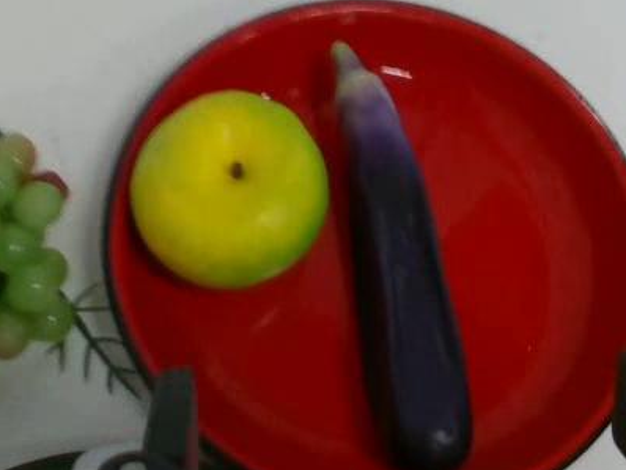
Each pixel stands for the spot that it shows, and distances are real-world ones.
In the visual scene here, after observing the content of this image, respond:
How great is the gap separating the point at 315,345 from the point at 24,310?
12.6cm

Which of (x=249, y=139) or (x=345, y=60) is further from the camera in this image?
(x=345, y=60)

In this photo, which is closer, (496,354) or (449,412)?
(449,412)

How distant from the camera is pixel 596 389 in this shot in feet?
1.34

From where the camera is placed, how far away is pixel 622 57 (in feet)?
1.67

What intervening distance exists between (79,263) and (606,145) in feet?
0.80

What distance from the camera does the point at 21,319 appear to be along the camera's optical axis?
374 millimetres

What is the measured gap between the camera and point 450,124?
470 millimetres

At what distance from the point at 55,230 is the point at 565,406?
0.23m

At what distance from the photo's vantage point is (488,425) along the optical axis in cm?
41.0

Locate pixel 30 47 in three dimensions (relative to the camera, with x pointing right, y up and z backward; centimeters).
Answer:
(-13.7, 9.1, -46.0)

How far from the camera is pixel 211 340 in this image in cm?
41.0

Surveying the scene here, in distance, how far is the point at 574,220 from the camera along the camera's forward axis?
45.3cm

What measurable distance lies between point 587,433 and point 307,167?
0.513 ft

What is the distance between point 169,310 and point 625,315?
7.78 inches

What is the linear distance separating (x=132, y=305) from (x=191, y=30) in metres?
0.16

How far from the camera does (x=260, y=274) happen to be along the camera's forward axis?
38.1 centimetres

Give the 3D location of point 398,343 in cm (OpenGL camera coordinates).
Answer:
(3.5, -4.4, -38.8)

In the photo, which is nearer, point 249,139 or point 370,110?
point 249,139

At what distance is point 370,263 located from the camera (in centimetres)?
40.7

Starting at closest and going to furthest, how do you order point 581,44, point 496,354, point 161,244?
point 161,244
point 496,354
point 581,44

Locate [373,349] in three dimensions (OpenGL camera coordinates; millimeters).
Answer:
(26, -49, -402)

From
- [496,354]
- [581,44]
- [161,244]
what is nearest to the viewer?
[161,244]
